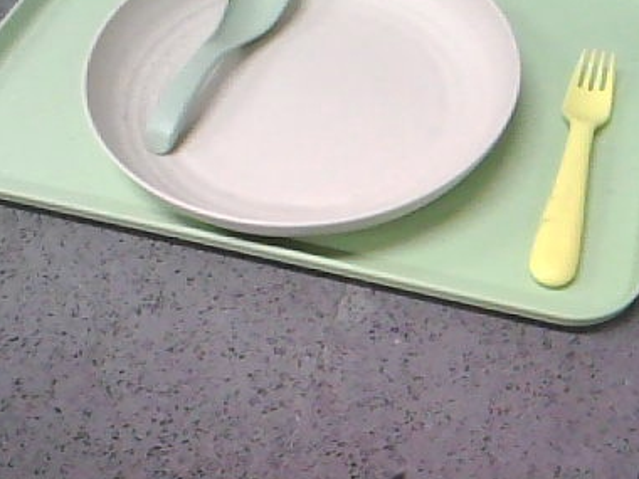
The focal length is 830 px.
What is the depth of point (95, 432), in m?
0.35
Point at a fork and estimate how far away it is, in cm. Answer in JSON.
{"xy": [589, 96], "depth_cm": 45.0}
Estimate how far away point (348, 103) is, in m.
0.45
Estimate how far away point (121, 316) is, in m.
0.38
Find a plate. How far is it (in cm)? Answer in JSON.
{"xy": [377, 96], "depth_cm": 45.5}
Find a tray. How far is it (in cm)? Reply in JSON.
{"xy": [7, 131], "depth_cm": 44.6}
